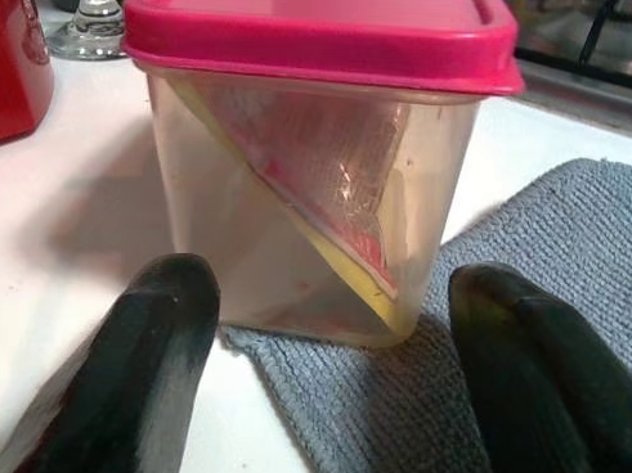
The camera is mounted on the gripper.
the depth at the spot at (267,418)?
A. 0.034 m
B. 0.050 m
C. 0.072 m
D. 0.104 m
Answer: D
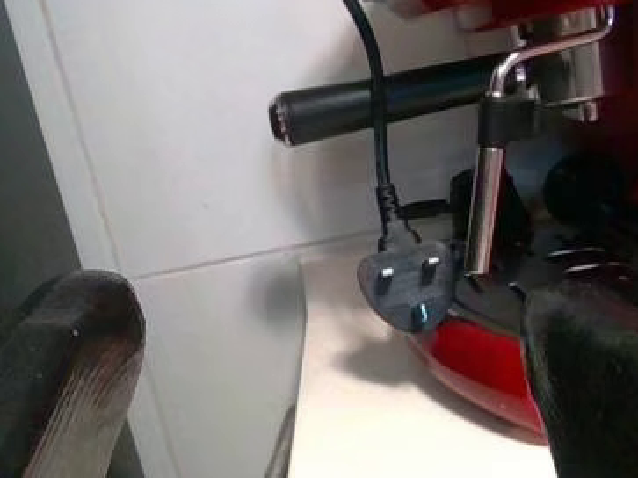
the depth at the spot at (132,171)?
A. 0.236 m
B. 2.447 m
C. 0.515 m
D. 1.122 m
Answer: C
